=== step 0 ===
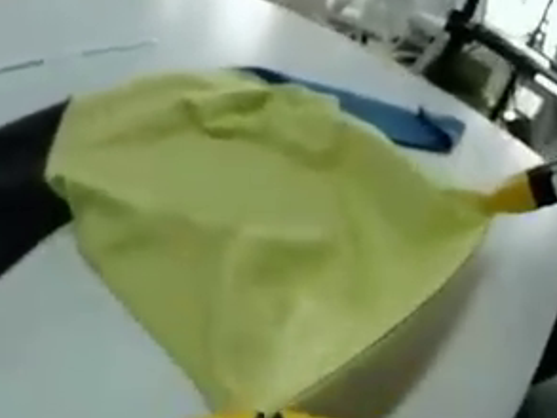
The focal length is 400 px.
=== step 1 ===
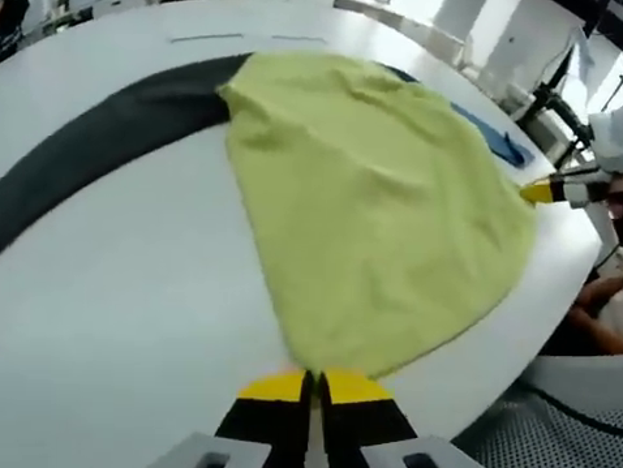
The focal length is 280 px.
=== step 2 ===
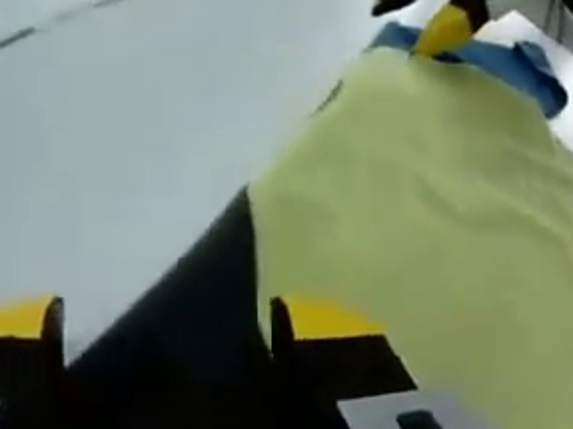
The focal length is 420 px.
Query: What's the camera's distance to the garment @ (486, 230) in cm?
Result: 22.1 cm or so.
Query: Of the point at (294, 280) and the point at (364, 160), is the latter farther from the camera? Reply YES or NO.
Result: YES.
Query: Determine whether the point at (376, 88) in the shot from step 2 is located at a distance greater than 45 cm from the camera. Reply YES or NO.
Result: NO.
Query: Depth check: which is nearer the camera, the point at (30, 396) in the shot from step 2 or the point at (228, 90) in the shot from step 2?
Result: The point at (30, 396) in the shot from step 2 is the nearer one.
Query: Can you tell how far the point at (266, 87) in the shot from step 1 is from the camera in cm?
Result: That's 24.6 cm.
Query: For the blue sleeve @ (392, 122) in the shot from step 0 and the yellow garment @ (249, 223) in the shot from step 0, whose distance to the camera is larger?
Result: The blue sleeve lies farther out.
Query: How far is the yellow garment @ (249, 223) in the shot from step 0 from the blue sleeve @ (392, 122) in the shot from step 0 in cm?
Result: ~29.1 cm
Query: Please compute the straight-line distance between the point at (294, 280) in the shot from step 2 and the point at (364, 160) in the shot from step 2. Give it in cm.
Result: I get 7.9 cm.
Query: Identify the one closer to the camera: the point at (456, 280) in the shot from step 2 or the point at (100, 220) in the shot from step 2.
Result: Pretty sure it's the point at (100, 220) in the shot from step 2.
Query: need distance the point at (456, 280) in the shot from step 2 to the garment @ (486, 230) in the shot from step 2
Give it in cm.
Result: It comes to 4.5 cm.
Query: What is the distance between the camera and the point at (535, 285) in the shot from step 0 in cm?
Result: Close to 30.1 cm.
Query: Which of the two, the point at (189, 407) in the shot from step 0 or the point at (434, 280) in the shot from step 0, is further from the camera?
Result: The point at (434, 280) in the shot from step 0 is further.
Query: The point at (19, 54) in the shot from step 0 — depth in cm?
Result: Roughly 41.1 cm.
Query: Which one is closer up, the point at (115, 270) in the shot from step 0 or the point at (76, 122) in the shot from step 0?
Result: The point at (115, 270) in the shot from step 0, I think.
